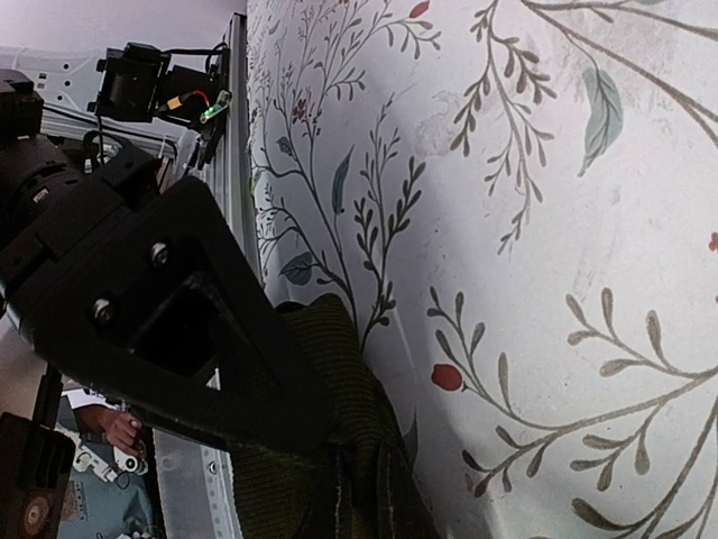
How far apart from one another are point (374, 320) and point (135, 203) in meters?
0.086

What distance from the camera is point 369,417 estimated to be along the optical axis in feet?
0.348

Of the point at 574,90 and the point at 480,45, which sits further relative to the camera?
the point at 480,45

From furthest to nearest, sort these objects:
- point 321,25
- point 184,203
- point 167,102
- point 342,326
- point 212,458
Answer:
point 167,102, point 212,458, point 321,25, point 342,326, point 184,203

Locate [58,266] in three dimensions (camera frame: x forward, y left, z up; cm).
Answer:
(7.7, 7.7, 0.0)

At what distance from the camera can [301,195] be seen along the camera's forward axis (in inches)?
7.17

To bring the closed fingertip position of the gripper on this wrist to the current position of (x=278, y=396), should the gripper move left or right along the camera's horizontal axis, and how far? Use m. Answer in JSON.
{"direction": "left", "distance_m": 0.022}

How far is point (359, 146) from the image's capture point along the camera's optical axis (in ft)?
0.478

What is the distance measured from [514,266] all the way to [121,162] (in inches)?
4.55

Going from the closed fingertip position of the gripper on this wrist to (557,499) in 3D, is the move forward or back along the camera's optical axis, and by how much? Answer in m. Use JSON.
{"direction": "back", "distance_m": 0.028}

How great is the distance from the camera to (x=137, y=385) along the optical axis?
7.5cm

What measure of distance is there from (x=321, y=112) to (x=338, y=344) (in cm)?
11.6

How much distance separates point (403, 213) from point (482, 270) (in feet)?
0.120

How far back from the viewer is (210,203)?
0.099m

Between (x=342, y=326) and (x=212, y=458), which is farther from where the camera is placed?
(x=212, y=458)

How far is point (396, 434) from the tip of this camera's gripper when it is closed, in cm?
1.8

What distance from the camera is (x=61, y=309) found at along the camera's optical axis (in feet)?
0.231

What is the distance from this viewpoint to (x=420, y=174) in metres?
0.116

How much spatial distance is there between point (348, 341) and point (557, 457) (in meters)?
0.075

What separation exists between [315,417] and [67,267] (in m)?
0.074

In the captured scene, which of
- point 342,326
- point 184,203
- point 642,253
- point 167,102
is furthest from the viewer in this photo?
point 167,102

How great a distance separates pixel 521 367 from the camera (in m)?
0.080

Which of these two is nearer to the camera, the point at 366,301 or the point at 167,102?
the point at 366,301

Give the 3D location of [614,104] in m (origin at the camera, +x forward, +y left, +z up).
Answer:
(0.066, -0.056, 0.036)

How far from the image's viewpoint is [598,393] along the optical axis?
0.064 m

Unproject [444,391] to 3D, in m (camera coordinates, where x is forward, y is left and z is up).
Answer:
(0.097, -0.022, -0.033)

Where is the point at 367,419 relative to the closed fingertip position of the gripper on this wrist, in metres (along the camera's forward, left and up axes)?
(0.012, -0.001, 0.008)
